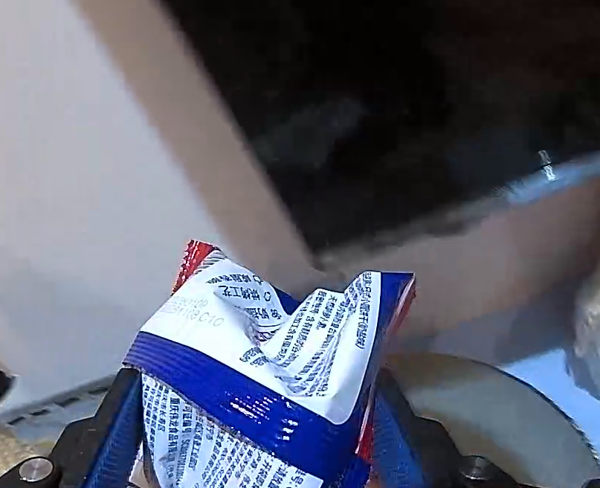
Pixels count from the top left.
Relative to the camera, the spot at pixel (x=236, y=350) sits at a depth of 103 millimeters.
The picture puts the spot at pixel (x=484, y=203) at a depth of 167 millimeters.
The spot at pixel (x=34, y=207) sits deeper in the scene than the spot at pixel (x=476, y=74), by 184 millimeters.
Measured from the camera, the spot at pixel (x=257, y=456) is 91 millimeters away.
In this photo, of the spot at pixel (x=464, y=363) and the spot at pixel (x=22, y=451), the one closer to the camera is the spot at pixel (x=464, y=363).
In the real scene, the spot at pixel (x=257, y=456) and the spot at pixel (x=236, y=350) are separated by 25 millimeters, point to point.
